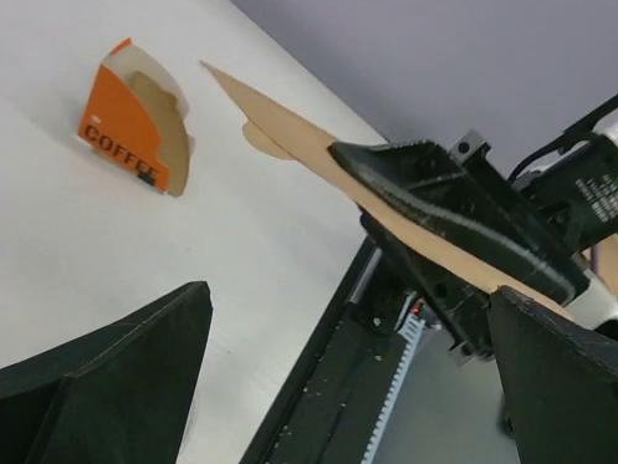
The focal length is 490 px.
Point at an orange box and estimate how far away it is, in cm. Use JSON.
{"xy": [136, 110], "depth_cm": 54.4}
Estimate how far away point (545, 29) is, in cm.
71.6
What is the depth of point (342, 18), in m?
0.835
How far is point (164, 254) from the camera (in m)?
0.607
